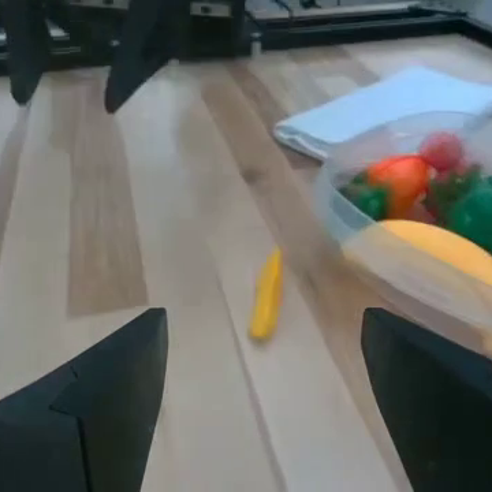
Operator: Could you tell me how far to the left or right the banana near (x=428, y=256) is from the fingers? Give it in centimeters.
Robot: right 8.7 centimeters
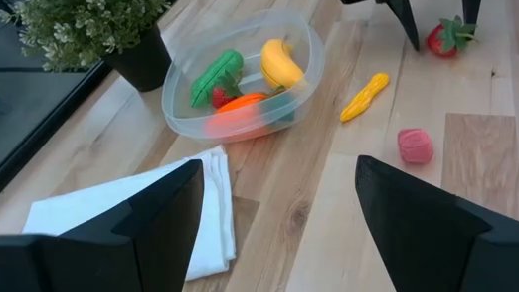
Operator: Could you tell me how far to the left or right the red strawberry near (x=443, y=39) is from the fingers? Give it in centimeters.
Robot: right 18.0 centimeters
